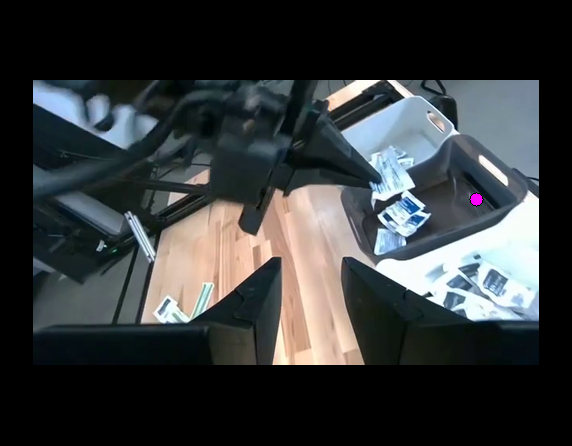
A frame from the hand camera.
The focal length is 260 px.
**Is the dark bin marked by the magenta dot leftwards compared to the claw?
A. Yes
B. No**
B. No

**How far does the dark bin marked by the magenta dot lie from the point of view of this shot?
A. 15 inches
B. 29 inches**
A. 15 inches

